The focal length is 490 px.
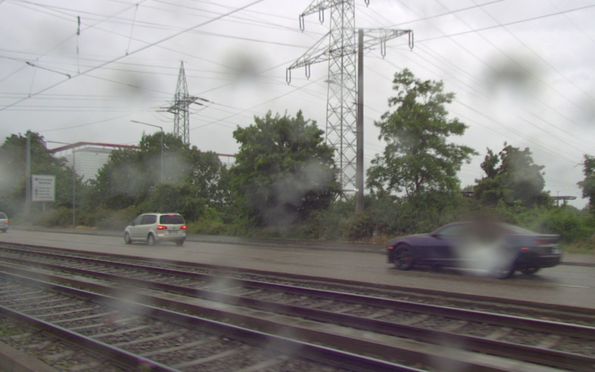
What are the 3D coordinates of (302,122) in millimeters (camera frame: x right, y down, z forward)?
(364, -3831, 30965)

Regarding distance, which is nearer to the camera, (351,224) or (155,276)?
(155,276)

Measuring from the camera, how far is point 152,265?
15.3 meters

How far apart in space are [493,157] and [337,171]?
13492mm

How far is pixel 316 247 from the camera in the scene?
24621mm

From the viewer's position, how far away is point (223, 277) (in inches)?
494

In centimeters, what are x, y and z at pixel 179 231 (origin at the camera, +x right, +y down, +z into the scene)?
(-562, 216, 2420)

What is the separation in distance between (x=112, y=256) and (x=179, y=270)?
4.64 metres

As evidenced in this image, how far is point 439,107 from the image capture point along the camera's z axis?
87.9 feet

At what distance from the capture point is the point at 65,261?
17904 mm

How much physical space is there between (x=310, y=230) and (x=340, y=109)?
23415mm

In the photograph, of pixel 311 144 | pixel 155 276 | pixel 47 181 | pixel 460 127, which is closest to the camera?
pixel 155 276

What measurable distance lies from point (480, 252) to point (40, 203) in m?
59.4

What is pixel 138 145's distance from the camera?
192ft

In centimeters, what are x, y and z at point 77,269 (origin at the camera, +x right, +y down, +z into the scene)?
(-668, 250, 1558)

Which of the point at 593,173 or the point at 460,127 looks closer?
the point at 593,173

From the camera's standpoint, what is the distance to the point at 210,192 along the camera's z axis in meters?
59.5

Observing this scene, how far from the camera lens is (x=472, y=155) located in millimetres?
26929

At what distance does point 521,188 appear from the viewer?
1336 inches

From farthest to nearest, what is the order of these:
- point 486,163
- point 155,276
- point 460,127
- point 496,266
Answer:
point 486,163 → point 460,127 → point 155,276 → point 496,266

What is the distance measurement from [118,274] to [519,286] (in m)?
10.5

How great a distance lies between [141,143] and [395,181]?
38.3 metres

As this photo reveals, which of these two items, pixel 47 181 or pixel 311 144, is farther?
pixel 47 181
